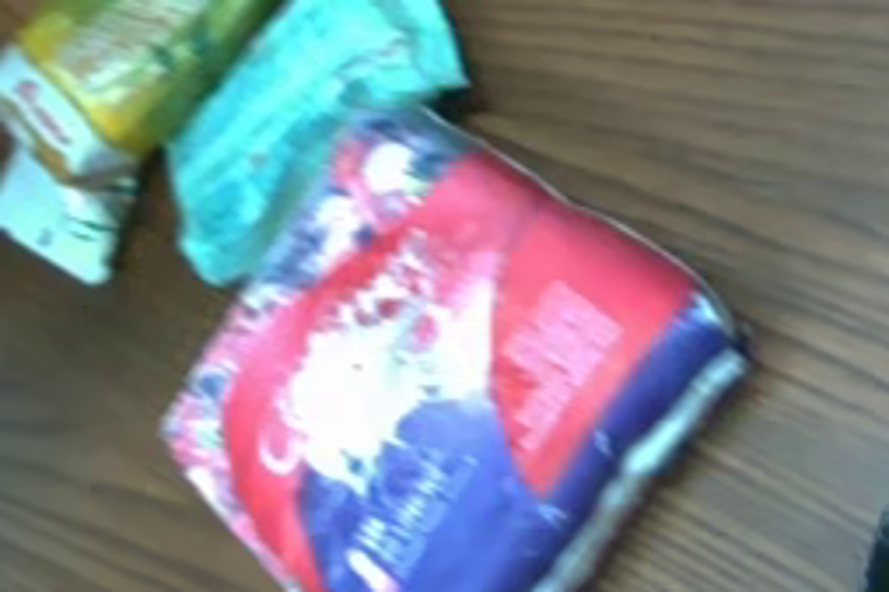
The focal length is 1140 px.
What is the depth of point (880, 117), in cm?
30.3
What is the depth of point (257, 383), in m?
0.330
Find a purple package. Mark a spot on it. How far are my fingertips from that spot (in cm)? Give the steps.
Where the fingertips would meet: pixel (302, 566), depth: about 9.5 cm
Purple package: pixel (467, 366), depth: about 29.4 cm
Forward = object depth - fingertip depth = 29.4 - 9.5 = 19.9 cm
Right of the fingertips: about 4.2 cm
Down from the fingertips: about 2.1 cm
Straight-line distance = sqrt(forward^2 + right^2 + down^2) = sqrt(19.9^2 + 4.2^2 + 2.1^2) = 20.4 cm
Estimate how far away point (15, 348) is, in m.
0.488
